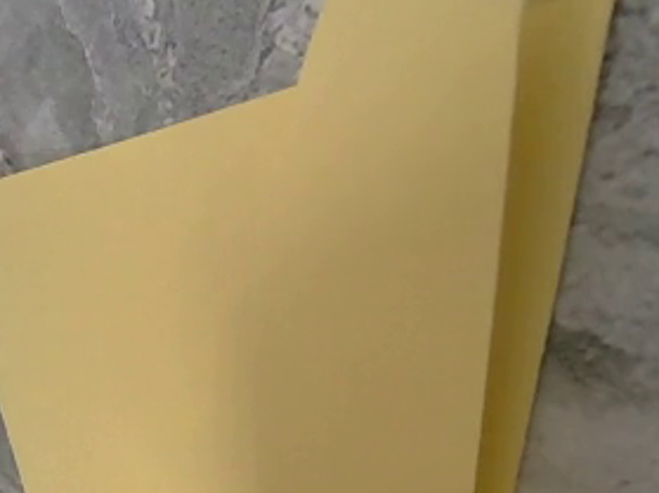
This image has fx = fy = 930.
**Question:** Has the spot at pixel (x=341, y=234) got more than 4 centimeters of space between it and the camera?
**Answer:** Yes

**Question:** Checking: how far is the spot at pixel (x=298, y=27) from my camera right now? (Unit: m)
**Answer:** About 0.074 meters

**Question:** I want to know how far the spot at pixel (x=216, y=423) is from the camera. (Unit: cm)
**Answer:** About 8.9 centimeters

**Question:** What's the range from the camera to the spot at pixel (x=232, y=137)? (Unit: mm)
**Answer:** About 80 millimeters

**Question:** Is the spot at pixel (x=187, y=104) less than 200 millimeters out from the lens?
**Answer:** Yes

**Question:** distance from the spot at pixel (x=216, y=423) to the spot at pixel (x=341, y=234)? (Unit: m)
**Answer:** About 0.026 meters

